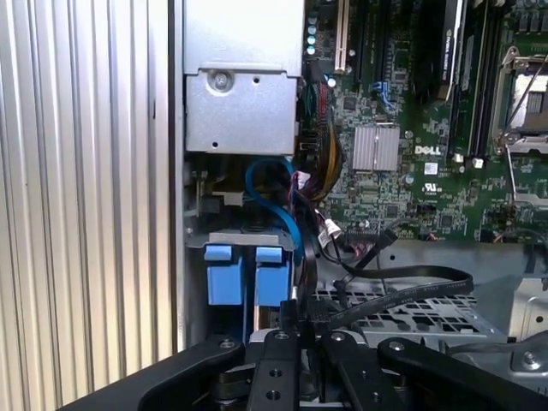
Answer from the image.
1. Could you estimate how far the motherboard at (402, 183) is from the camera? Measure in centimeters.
roughly 34.1 centimeters
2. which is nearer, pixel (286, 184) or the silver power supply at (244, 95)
the silver power supply at (244, 95)
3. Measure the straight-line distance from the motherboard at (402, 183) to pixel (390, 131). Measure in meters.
roughly 0.055 meters
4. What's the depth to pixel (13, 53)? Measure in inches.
roughly 13.6 inches
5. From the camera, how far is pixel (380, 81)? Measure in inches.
roughly 12.4 inches
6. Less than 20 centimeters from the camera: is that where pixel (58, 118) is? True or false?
false
